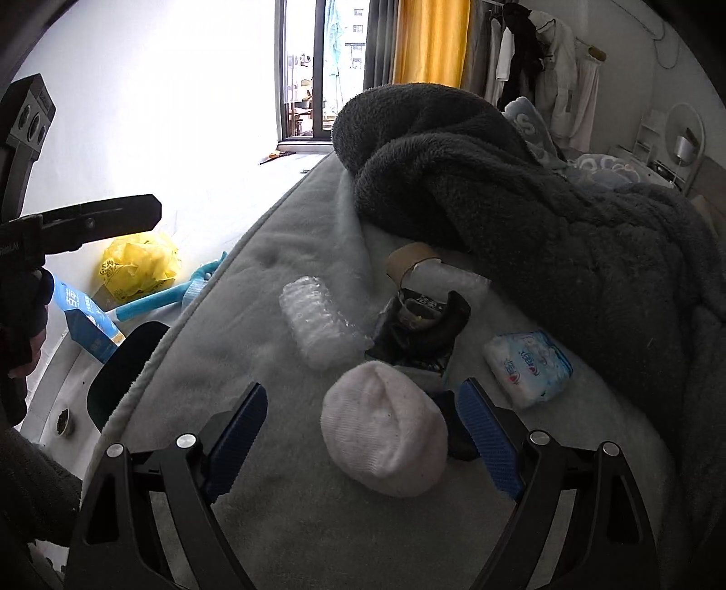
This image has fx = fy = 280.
depth check: the dark fleece blanket at x=521, y=199 beyond the bubble-wrap roll at x=317, y=322? Write 1 for yes and 0 for no.

1

Along the viewing direction, how far away is the cardboard tube at x=408, y=261?

The z-distance from the camera to the cardboard tube at x=408, y=261 is 0.207 m.

Less than 0.32 m between the lens and the black wrapper at x=421, y=327? Write 1 for yes and 0 for no.

1

camera-to-black bin at x=127, y=363 minus camera-to-tissue pack at x=528, y=368?

From the viewpoint, the black bin at x=127, y=363 is farther than the tissue pack at x=528, y=368 by approximately 0.196 m.

Work out how far the grey bed at x=290, y=253 is from the camera's viewpoint.

The camera sees the grey bed at x=290, y=253 at a depth of 0.258 m.

